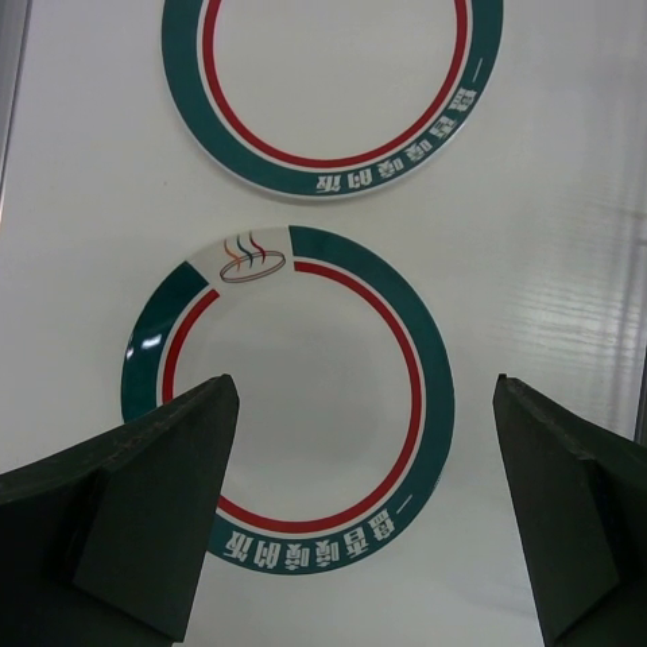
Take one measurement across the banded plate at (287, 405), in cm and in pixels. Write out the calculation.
Physical size ≈ 20.9 cm
Edges: (201, 252), (392, 539)
Size in the image = sqrt((392 - 201)^2 + (539 - 252)^2) = 345 px
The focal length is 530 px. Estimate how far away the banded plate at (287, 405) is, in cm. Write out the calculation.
Depth = focal length * physical size / size in the image = 530 * 20.9 / 345 = 32.1 cm
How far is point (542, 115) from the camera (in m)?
0.30
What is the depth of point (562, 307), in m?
0.30
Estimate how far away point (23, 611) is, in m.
0.07
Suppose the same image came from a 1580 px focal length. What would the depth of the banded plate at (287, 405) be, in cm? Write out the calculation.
Depth = focal length * physical size / size in the image = 1580 * 20.9 / 345 = 95.7 cm
